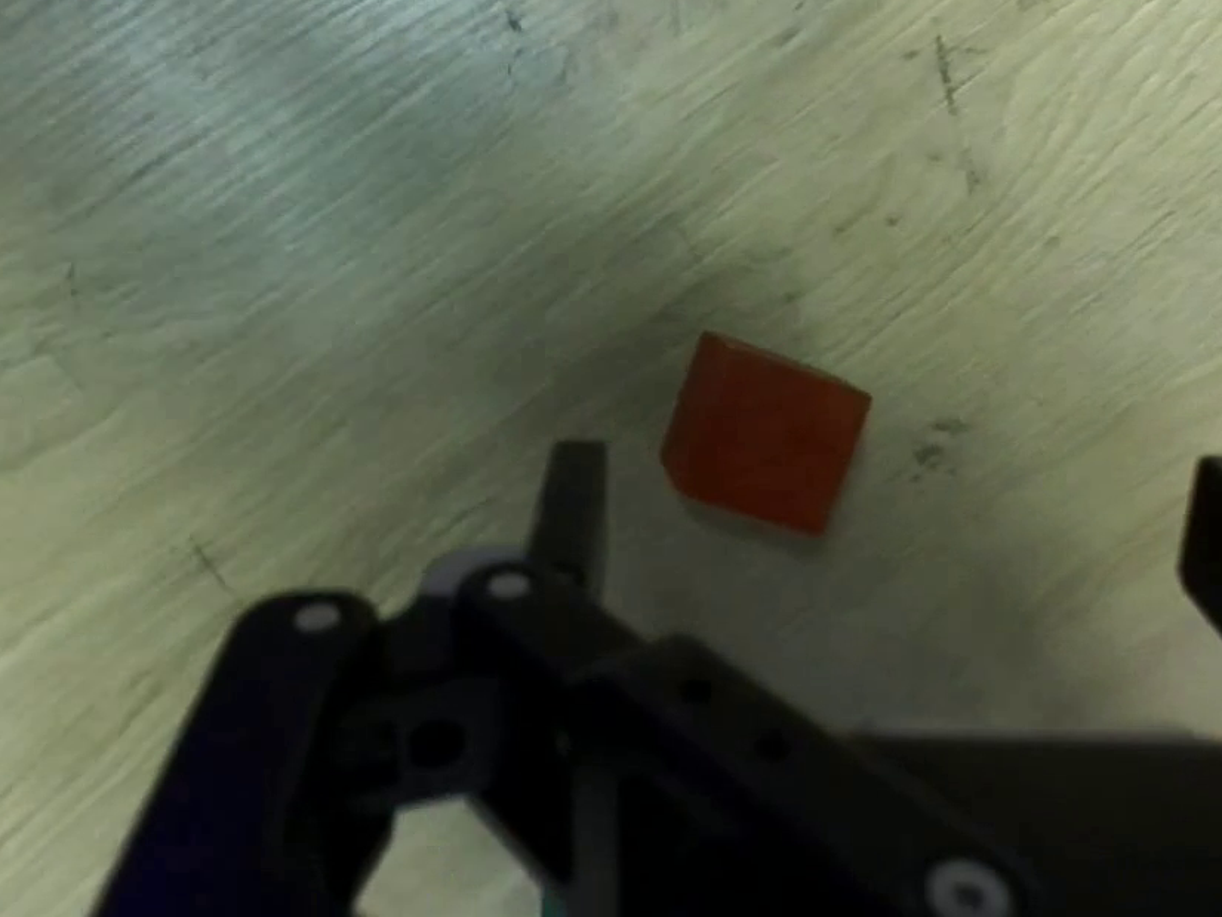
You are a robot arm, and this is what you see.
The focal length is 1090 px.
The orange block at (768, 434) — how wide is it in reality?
2.1 in
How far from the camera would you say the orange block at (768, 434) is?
11.9 in
